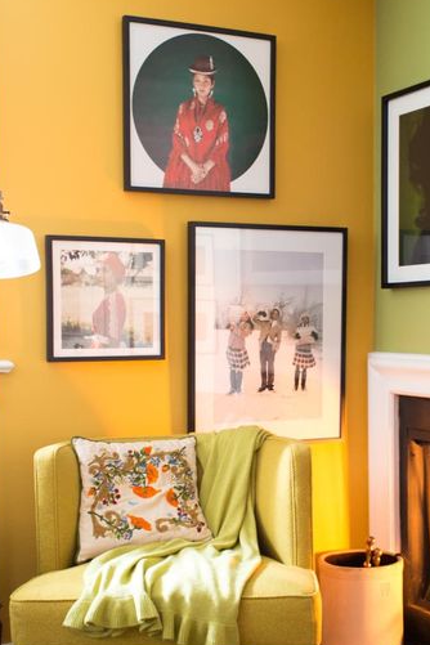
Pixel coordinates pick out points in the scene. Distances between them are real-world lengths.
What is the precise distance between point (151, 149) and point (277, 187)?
507 mm

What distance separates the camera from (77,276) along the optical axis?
3311 mm

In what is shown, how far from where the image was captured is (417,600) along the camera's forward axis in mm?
3571

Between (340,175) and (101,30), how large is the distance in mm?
1029

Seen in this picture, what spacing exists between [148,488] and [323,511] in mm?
915

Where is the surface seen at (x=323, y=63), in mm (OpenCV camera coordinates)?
(403, -958, 3730)

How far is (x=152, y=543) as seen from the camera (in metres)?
2.99

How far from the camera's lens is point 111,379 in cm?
338

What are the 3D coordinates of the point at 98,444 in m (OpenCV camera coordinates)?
(-0.36, 0.38, 3.10)

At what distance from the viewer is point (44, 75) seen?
129 inches

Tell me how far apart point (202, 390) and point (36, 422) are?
58 centimetres

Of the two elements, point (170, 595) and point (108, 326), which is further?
point (108, 326)

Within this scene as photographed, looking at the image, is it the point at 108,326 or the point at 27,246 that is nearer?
the point at 27,246

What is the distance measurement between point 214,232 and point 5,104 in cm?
81

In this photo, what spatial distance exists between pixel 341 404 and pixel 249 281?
0.60m

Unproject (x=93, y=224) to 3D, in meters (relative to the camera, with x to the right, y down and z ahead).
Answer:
(-0.40, -0.32, 3.35)

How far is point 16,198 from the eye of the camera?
3244mm

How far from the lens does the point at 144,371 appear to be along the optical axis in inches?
135

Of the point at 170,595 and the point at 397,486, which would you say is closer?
the point at 170,595

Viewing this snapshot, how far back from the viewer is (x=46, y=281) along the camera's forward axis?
328 centimetres

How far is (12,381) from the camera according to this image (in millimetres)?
3251
